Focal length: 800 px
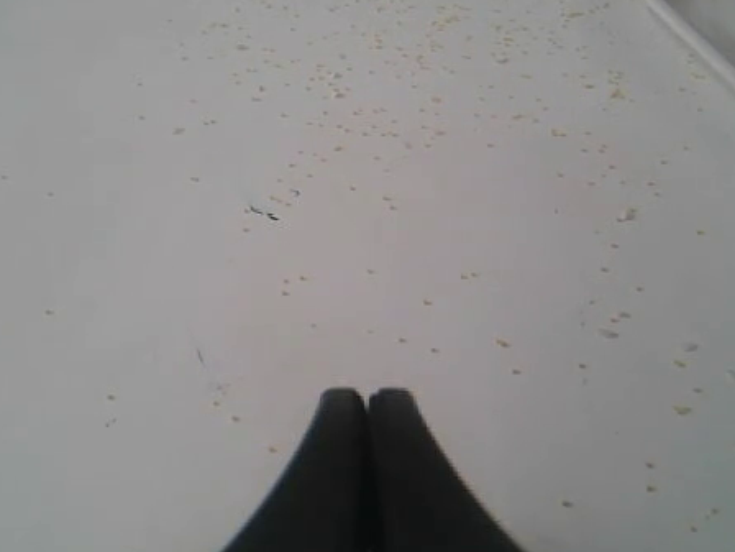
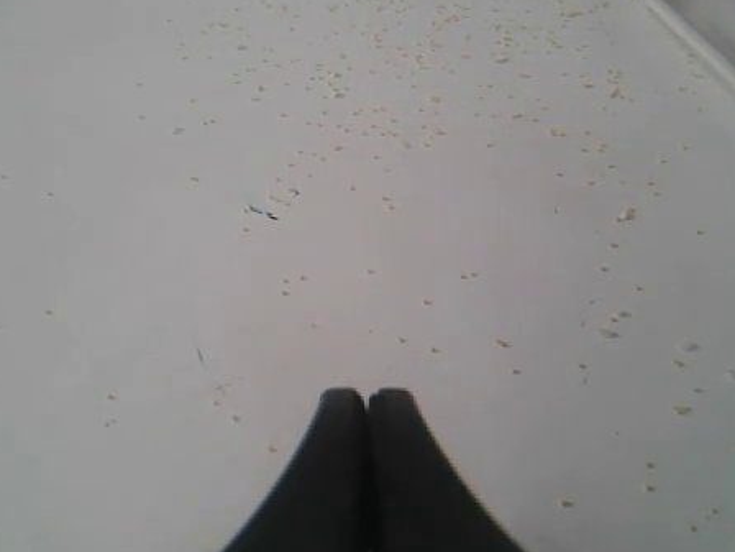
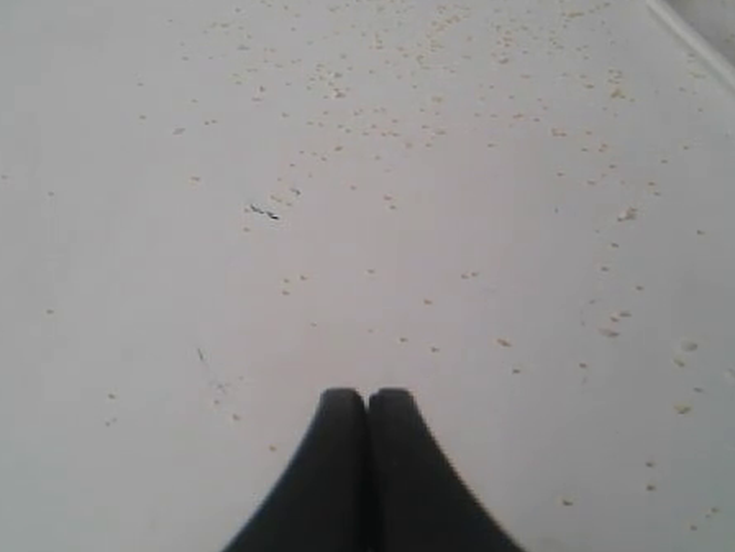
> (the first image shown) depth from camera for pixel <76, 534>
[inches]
9.2 in
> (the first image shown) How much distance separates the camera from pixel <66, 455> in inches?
9.9 in
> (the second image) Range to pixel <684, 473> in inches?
9.4 in
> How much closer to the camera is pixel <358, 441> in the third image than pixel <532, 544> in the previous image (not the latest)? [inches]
5.1 in
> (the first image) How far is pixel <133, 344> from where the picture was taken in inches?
10.9 in
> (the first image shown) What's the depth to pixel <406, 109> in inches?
14.1 in
